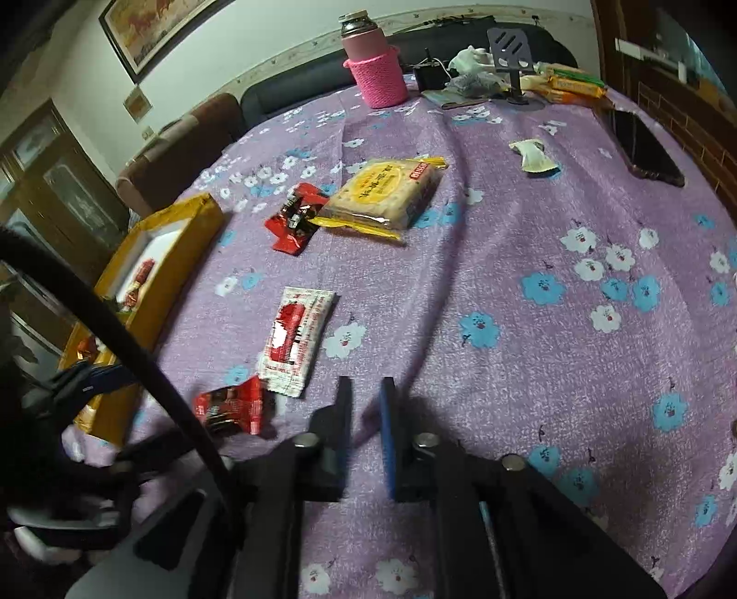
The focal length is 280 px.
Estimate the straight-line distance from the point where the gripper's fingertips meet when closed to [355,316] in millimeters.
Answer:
54

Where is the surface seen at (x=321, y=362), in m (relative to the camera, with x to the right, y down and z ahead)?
(-0.025, 0.029, 0.160)

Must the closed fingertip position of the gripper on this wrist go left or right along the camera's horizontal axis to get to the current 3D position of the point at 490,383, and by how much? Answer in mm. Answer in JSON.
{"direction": "right", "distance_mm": 59}

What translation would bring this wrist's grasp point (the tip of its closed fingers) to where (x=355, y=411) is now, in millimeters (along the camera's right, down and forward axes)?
(-6, 14, 9)

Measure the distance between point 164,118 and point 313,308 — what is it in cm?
253.5

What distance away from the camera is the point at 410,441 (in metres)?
0.084

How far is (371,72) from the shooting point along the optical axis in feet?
1.049

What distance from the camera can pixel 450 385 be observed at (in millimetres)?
130

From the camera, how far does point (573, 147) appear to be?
0.623 feet

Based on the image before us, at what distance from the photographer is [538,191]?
17.7cm

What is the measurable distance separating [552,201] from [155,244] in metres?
0.528

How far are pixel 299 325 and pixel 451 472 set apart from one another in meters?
0.127

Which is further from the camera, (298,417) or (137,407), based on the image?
(137,407)

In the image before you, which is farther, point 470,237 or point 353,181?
point 353,181

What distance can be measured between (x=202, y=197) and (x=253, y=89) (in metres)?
1.493

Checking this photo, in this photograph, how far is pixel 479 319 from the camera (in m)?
0.143

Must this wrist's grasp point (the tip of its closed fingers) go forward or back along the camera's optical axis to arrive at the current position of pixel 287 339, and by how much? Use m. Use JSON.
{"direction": "forward", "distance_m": 0.038}

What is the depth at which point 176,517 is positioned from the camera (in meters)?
0.043

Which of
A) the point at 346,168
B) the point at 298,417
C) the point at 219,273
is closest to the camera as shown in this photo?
the point at 298,417

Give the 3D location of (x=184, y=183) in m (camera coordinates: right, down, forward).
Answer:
(-0.946, -0.672, 1.153)

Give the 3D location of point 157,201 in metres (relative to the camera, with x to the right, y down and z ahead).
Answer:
(-1.014, -0.536, 1.031)

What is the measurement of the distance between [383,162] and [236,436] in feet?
0.793

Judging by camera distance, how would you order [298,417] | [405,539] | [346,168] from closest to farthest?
[405,539] → [298,417] → [346,168]

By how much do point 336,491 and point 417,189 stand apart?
0.198 m

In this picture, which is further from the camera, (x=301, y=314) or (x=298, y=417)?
(x=301, y=314)

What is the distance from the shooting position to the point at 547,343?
12.2cm

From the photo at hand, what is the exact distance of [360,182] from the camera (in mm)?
219
